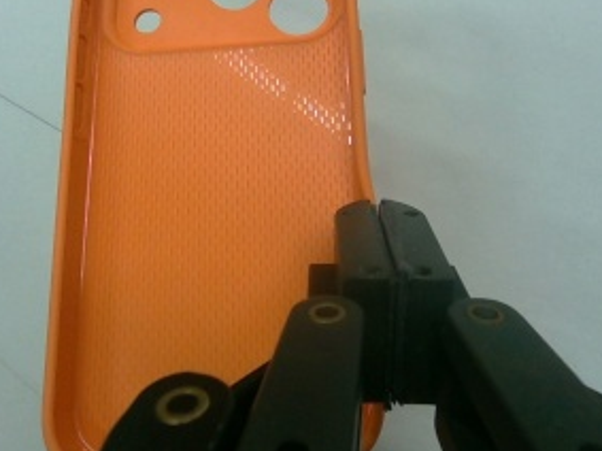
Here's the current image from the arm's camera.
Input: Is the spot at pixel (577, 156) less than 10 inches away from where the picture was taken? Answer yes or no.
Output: Yes
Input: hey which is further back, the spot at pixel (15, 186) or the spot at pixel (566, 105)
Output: The spot at pixel (15, 186)
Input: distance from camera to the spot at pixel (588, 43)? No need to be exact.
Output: 7 inches
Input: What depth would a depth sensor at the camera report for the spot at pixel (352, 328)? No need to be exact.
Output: 3 inches
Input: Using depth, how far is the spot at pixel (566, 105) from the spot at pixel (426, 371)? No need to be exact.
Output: 6 inches
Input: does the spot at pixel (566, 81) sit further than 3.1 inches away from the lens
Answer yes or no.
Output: Yes
